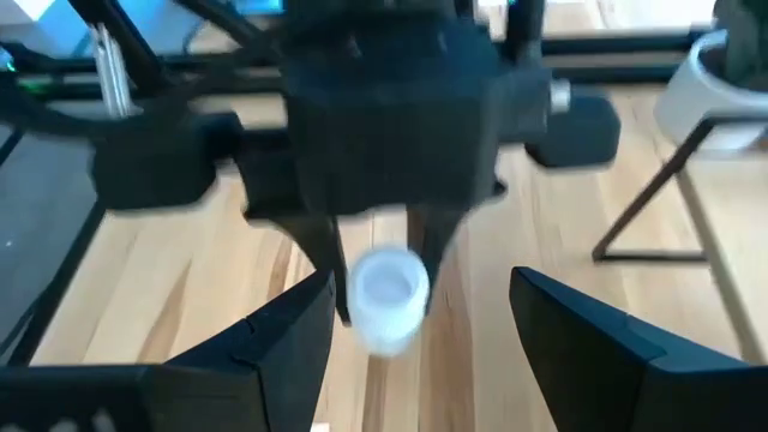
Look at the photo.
Moving leftward in the image from the potted plant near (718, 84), is the gripper heading away from or toward the white bottle near (388, 294)? Toward
From the camera's view, would pushing the white bottle near (388, 294) on its left side make it slide toward the potted plant? Yes
Rebuilding this photo as paper cutout layers, should the white bottle near (388, 294) be placed in front of the potted plant? Yes
With only the camera's flash lighting them and equally reflective surfaces, which should I tell someone will look dimmer, the white bottle near (388, 294) or the potted plant? The potted plant
